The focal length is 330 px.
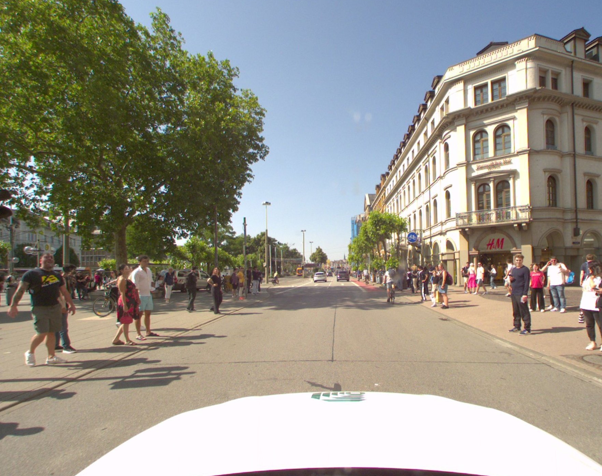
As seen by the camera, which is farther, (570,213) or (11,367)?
(570,213)

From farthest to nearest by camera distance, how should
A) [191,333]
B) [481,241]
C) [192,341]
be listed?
[481,241]
[191,333]
[192,341]

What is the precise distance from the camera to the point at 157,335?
27.2 feet

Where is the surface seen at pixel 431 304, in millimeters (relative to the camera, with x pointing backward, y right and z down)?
(-13383, 5572, 2804)

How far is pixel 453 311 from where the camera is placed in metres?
11.3

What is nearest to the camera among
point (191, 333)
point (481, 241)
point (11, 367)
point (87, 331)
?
point (11, 367)

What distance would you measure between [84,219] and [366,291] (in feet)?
57.1

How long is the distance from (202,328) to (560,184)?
24.7 meters

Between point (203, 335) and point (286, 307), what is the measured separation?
229 inches

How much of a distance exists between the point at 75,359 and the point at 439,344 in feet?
22.7

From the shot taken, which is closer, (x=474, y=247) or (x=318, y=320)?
(x=318, y=320)

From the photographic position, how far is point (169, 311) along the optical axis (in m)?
13.2

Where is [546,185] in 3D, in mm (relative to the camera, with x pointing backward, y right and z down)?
(-21180, 16646, -3539)

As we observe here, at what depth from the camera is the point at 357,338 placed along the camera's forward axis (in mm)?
7200

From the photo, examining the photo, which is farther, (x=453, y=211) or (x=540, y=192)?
(x=453, y=211)

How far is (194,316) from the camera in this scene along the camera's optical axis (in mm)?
11641

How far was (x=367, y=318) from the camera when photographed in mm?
10142

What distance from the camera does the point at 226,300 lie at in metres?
17.7

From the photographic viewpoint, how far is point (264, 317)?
1086 centimetres

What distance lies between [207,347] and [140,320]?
2.10 m

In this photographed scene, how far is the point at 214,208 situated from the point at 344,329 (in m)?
19.1

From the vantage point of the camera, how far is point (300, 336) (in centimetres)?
755

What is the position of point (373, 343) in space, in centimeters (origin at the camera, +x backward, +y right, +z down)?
(-664, 153, 217)
